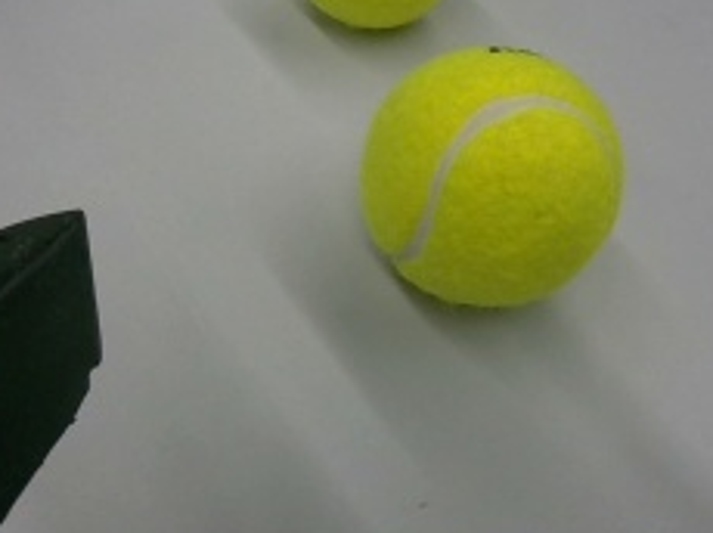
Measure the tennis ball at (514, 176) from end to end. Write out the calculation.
Physical size ≈ 6.2 cm
Opposite edges: (361, 176), (621, 176)
Size in pixels = 621 − 361 = 260 px
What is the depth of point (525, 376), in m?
0.180
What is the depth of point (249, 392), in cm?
16.5
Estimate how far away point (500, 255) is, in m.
0.149
